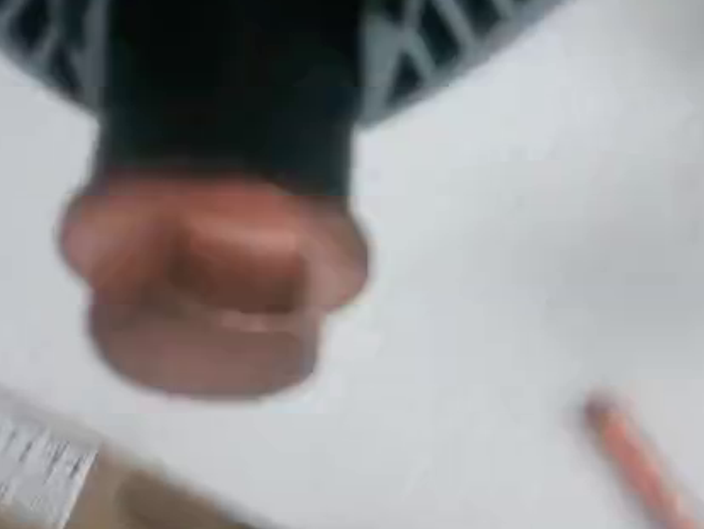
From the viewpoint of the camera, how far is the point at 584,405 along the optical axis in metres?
0.285

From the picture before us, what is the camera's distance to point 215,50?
10.5 centimetres

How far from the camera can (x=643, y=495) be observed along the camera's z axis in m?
0.264

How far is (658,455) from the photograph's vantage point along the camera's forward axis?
0.893 ft

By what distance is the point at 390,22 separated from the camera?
11.3cm

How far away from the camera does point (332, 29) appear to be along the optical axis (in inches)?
4.43

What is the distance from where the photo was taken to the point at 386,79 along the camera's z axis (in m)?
0.121

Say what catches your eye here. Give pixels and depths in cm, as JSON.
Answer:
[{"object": "black sleeve", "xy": [230, 28], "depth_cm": 10.6}]

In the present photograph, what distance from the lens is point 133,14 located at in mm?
110

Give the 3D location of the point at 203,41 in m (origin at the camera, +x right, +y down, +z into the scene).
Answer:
(-0.020, -0.030, 0.106)
